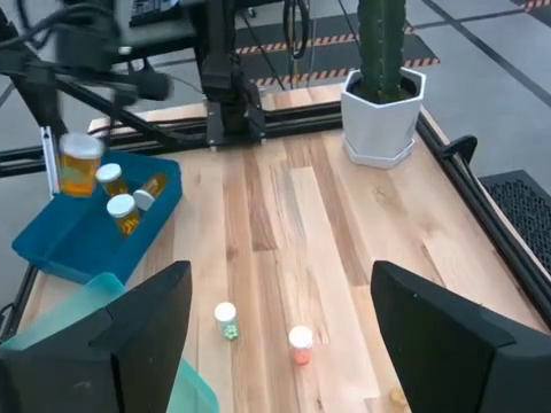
Question: If I want the jaws centered on the teal bin located at x=186, y=396 vertically in the wrist view, how far up or down do I go? Use m. Answer in a sentence.
Answer: That's 0.329 m down, gripper frame.

Question: Does the end effector need a leftward or rightward shift to align with the teal bin located at x=186, y=396? Tell me briefly.
Answer: Hmm, left.

Question: What is the forward (approach-axis) distance from the jaw tips to the teal bin located at x=186, y=396? Use m. Answer in a sentence.
Answer: That'd be 0.253 m.

